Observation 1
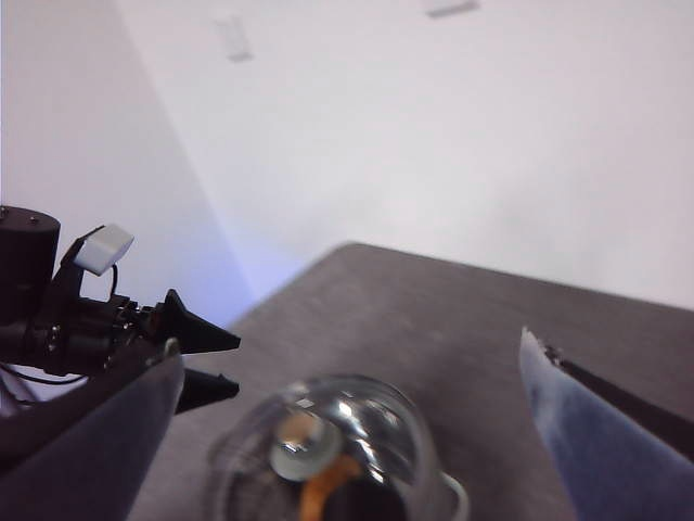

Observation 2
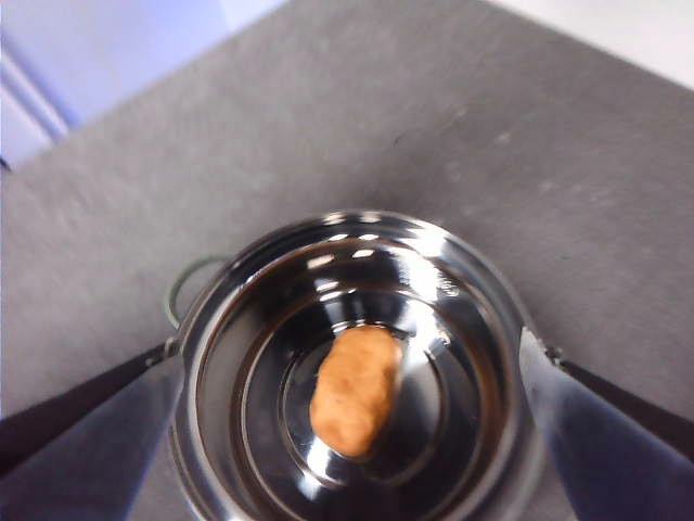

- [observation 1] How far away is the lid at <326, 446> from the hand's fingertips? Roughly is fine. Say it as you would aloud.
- thirty-six centimetres
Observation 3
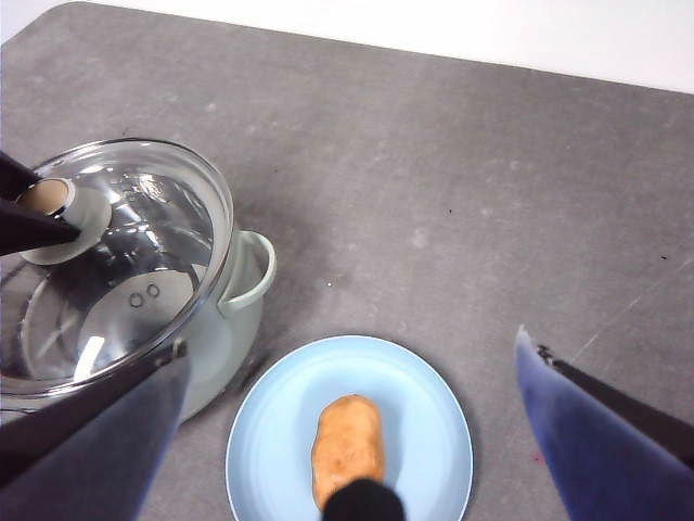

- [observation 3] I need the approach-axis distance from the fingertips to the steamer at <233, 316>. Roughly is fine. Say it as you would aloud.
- twenty-four centimetres
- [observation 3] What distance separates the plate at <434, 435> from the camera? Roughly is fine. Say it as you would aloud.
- forty-two centimetres
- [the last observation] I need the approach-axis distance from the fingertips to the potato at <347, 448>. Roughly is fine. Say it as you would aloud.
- eighteen centimetres
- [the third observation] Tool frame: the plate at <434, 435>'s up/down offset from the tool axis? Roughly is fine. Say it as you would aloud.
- down by twenty-two centimetres
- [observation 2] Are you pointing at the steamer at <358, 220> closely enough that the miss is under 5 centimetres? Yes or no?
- yes
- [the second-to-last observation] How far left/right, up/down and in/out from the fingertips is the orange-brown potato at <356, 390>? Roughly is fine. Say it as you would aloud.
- right by zero centimetres, down by thirteen centimetres, forward by sixteen centimetres
